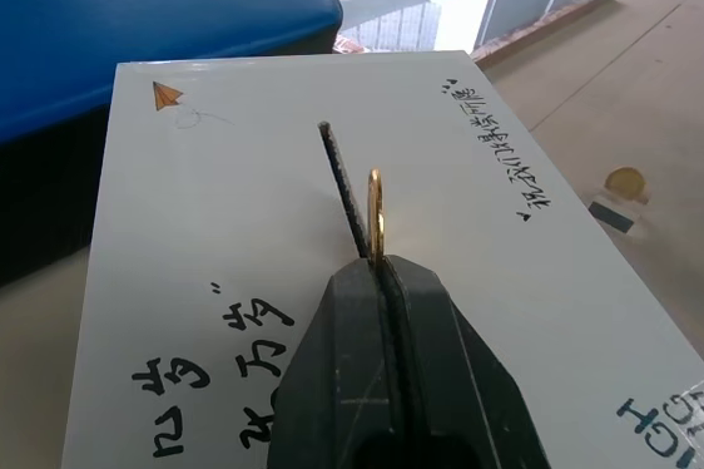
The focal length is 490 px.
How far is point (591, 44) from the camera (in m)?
0.504
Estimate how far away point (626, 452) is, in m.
0.092
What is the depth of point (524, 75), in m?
0.451
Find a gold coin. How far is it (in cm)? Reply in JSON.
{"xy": [626, 182], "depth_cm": 33.1}
